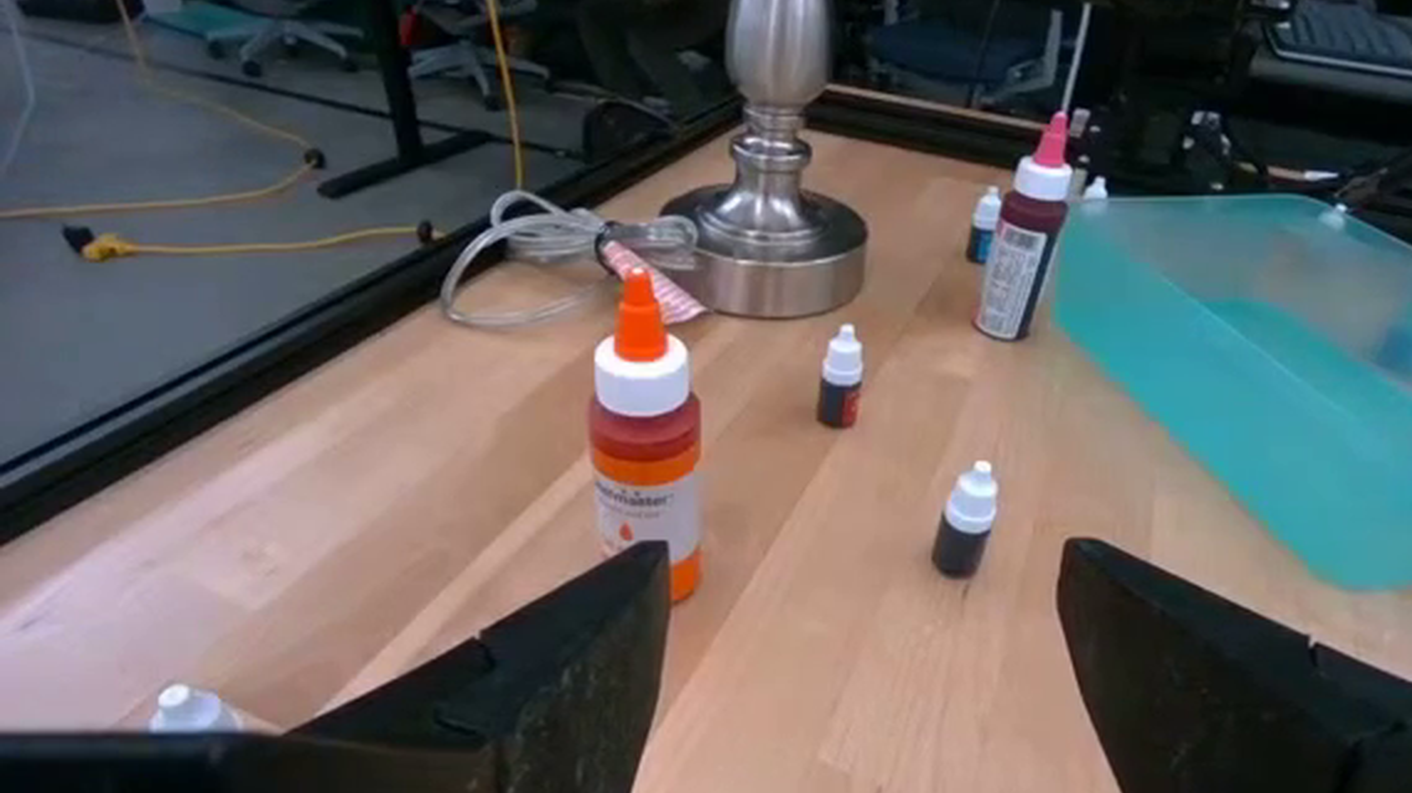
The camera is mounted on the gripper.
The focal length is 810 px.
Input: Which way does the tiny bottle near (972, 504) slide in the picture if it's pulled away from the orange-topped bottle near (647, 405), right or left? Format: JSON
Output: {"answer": "right"}
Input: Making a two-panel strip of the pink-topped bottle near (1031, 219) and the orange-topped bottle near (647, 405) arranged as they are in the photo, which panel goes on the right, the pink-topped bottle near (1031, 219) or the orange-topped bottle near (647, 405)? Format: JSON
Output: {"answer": "the pink-topped bottle"}
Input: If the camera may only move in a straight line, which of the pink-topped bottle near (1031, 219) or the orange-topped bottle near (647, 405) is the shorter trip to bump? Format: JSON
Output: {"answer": "the orange-topped bottle"}
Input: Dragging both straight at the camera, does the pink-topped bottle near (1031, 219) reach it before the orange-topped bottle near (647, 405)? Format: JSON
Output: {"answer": "no"}
